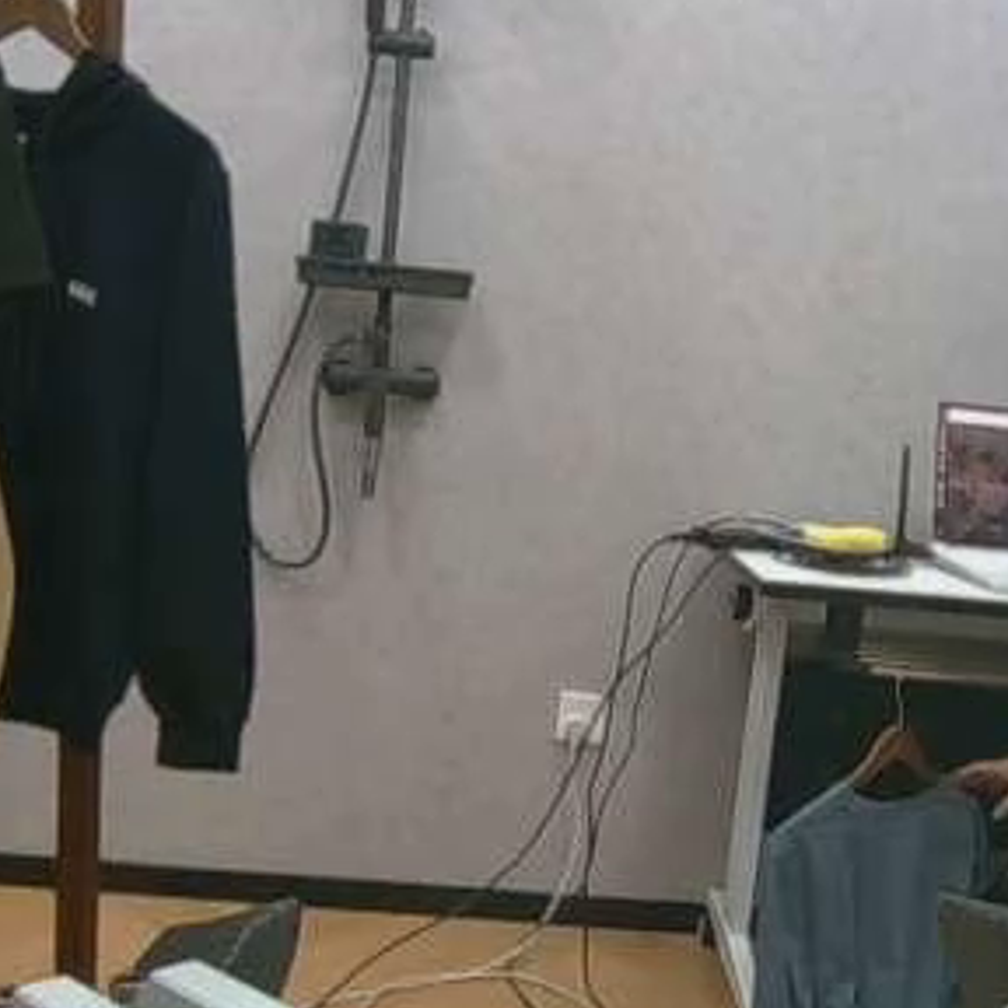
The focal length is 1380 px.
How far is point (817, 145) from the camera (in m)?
2.281
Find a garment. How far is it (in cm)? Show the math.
Pixel: (113, 397)
Edge pixels: (84, 57), (128, 682)
Size in the image = √((128 − 84)² + (682 − 57)²) = 627 px
True size ≈ 55.1 cm
Depth = focal length × true size / size in the image = 1380 × 55.1 / 627 = 121.3 cm
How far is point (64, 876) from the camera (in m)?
1.593
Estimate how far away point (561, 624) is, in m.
2.411
